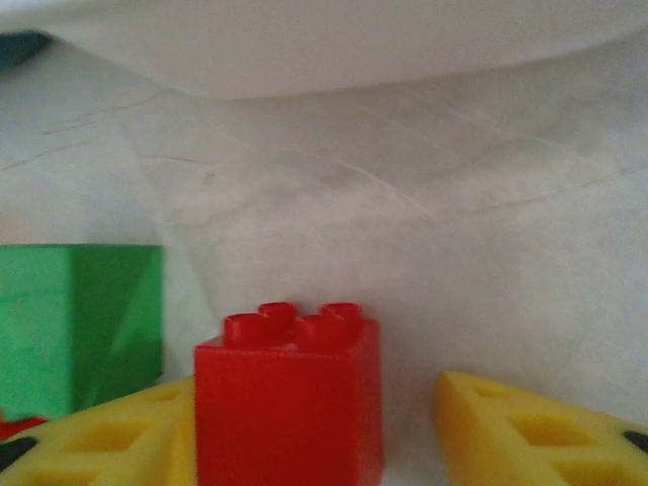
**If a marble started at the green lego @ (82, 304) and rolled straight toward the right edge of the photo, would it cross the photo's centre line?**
yes

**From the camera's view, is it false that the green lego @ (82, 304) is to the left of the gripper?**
no

